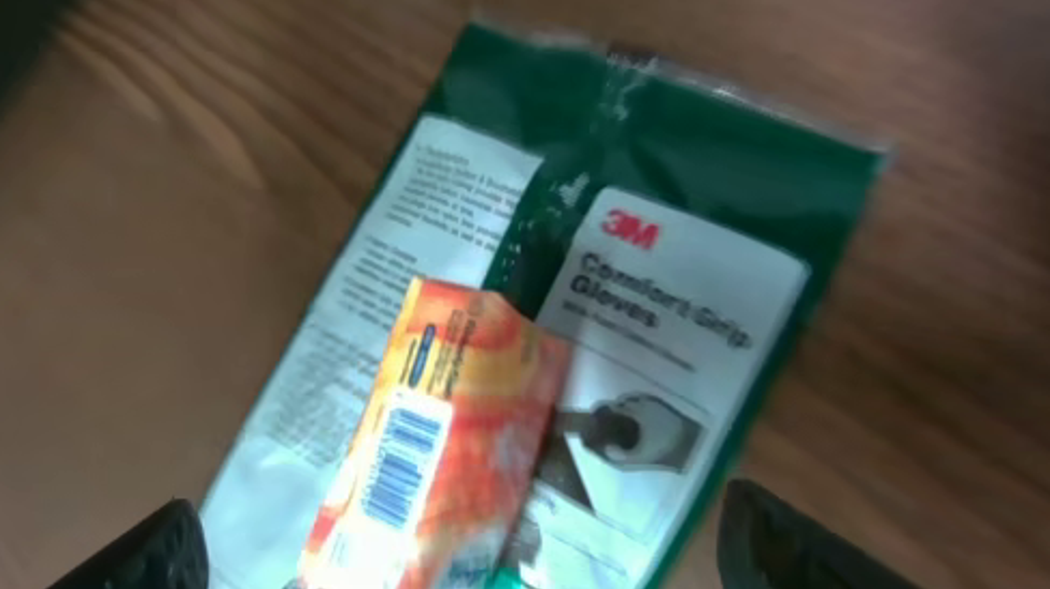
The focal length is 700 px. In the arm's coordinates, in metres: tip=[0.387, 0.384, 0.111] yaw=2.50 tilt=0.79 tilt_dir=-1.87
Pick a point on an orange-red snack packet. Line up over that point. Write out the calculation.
Orange-red snack packet: pixel (420, 508)
Where the gripper would land: (564, 537)
Offset right in the picture ≈ -0.023 m
Offset up in the picture ≈ 0.006 m
Picture right, in the arm's axes = (cos(yaw), sin(yaw)) = (cos(2.50), sin(2.50)) = (-0.801, 0.598)
Picture up, in the arm's axes = (-sin(yaw), cos(yaw)) = (-0.598, -0.801)
Move = offset right · picture right + offset up · picture up = -0.023 · (-0.801, 0.598) + 0.006 · (-0.598, -0.801) = (0.015, -0.019) m
New position = tip + move = (0.387, 0.384) + (0.015, -0.019) = (0.402, 0.365) m
Length of the move = √(0.015² + (-0.019)²) = 0.024 m
Lined up to begin with (within 0.02 m)? 0.024 ≥ 0.02, so no
